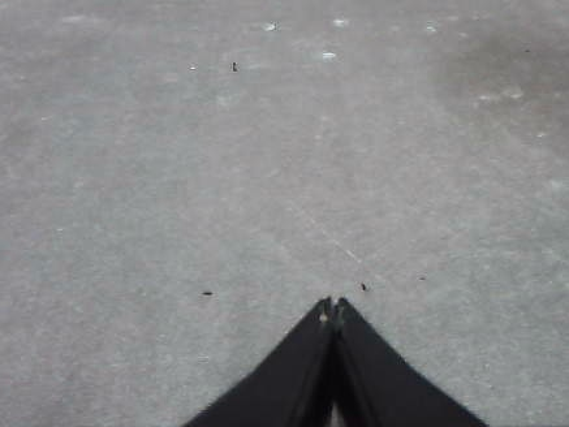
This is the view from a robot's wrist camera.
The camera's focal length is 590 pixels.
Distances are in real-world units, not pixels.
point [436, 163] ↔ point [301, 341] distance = 26 cm
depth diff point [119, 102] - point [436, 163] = 9 cm
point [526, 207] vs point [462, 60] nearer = point [526, 207]
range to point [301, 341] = 11 cm
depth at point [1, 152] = 39 cm
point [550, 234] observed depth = 29 cm
